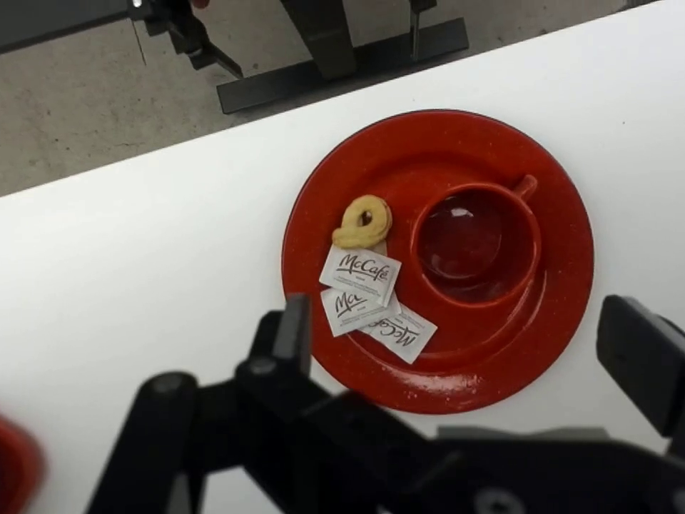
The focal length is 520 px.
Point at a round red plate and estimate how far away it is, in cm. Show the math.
Pixel: (310, 236)
Endpoints: (374, 123), (505, 398)
Apparent size = sqrt((505 - 374)^2 + (398 - 123)^2) = 305 px
Real size ≈ 26.1 cm
Distance from the camera = focal length * real size / apparent size = 520 * 26.1 / 305 = 44.5 cm
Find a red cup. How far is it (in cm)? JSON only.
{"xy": [476, 243], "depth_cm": 45.4}
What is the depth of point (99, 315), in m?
0.50
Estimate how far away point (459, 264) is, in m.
0.46
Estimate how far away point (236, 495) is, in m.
0.51
